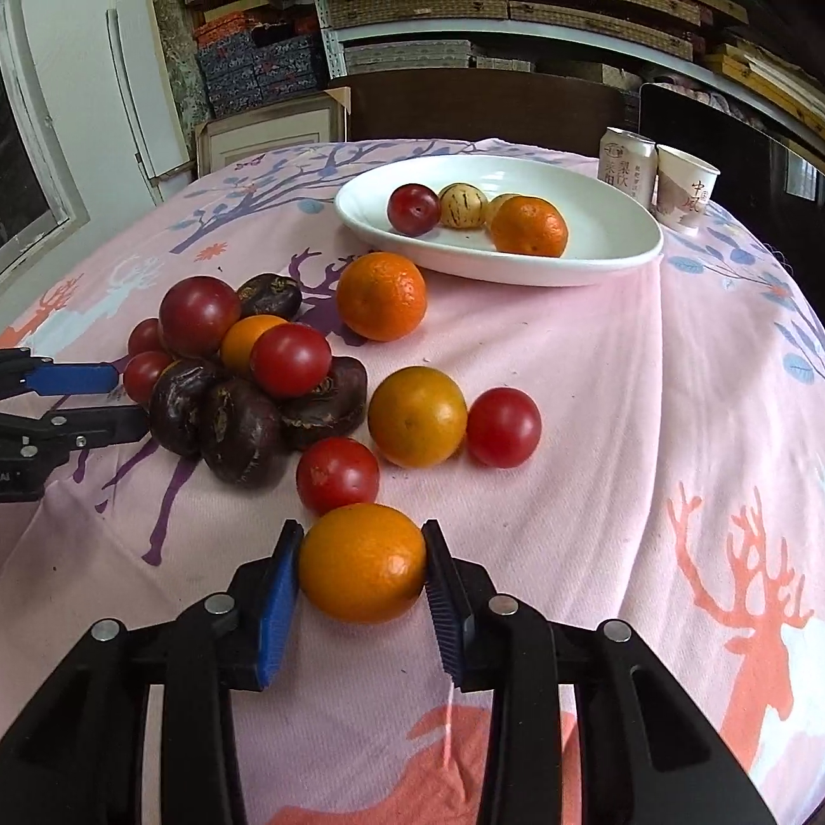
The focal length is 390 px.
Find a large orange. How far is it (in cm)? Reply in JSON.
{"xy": [362, 554], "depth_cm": 9.5}
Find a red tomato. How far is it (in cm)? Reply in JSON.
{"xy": [337, 471], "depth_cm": 12.2}
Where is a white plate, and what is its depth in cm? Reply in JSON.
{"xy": [612, 236], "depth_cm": 23.6}
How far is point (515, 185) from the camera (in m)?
0.307
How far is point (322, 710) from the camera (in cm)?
9.6
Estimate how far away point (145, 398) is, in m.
0.183
